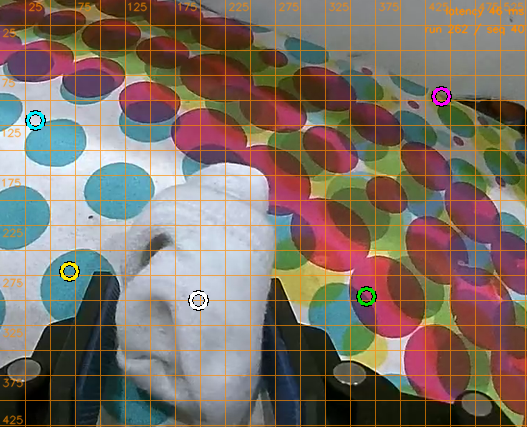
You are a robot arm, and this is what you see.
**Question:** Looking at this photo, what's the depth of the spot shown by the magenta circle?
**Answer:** Roughly 0.228 m.

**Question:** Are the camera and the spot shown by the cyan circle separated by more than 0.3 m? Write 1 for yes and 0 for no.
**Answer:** 0

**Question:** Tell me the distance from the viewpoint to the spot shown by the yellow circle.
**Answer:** It's about 0.126 m away.

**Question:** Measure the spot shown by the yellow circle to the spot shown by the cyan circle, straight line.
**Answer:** The distance is about 0.070 m.

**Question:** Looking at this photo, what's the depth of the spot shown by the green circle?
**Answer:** I'd say 0.145 m.

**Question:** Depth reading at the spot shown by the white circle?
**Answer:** The camera is 0.086 m from the spot shown by the white circle.

